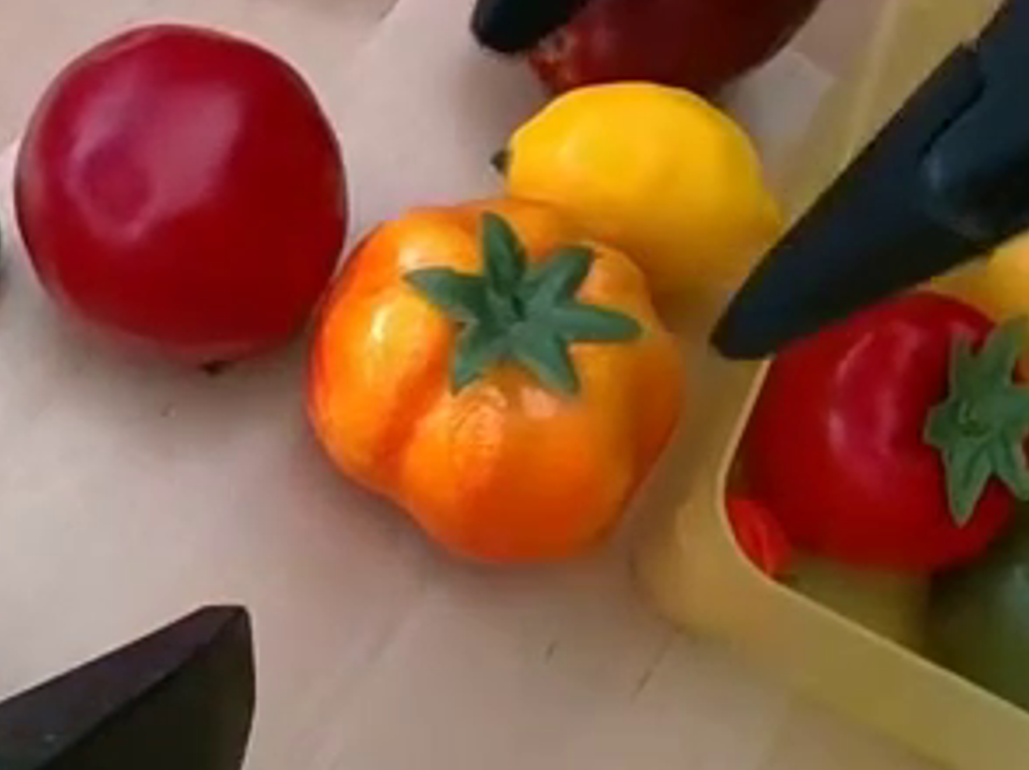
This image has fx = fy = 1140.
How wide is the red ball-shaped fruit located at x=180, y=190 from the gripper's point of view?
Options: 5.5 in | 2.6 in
2.6 in
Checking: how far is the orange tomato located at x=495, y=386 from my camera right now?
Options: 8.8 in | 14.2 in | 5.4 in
8.8 in
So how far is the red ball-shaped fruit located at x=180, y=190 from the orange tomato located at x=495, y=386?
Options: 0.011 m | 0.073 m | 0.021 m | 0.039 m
0.073 m
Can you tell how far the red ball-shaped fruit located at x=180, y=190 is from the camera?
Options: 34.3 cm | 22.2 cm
22.2 cm
